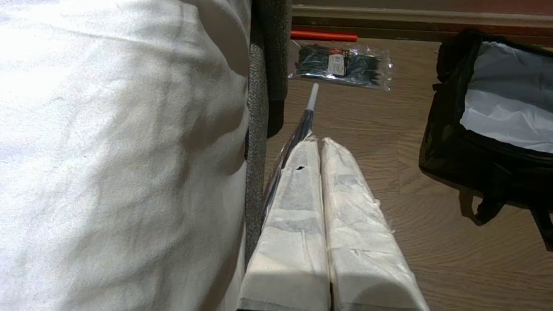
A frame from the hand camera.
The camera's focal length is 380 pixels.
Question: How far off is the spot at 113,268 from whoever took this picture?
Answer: Roughly 14.8 cm from the viewpoint.

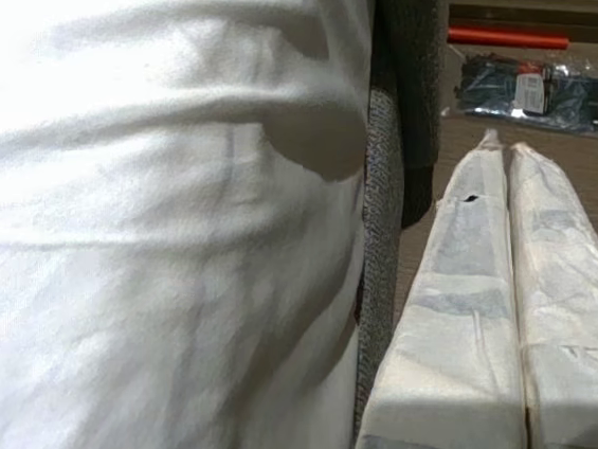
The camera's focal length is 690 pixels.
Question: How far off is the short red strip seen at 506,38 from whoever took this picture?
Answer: Roughly 81.1 cm from the viewpoint.

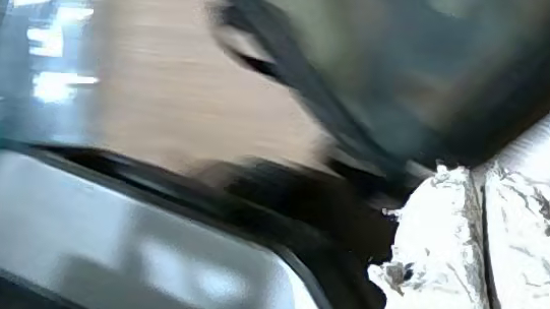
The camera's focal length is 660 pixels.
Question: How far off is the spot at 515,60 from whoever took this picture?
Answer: Roughly 41.4 cm from the viewpoint.

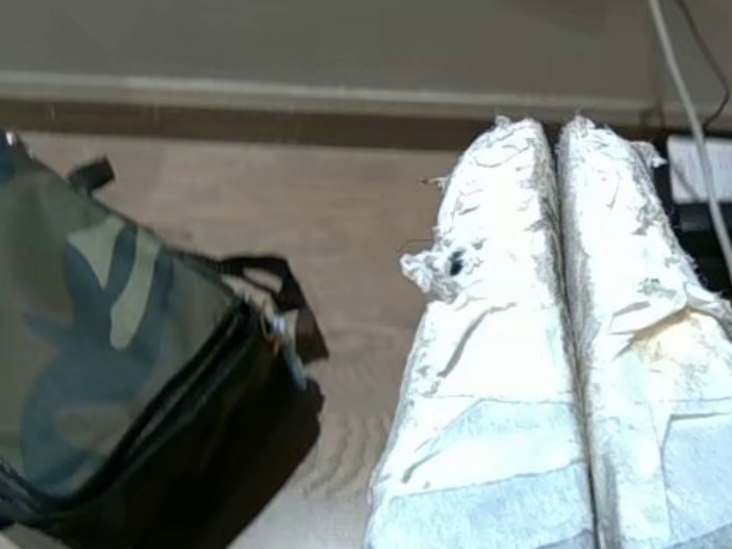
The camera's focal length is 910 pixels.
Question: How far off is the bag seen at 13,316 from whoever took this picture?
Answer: Roughly 66.2 cm from the viewpoint.

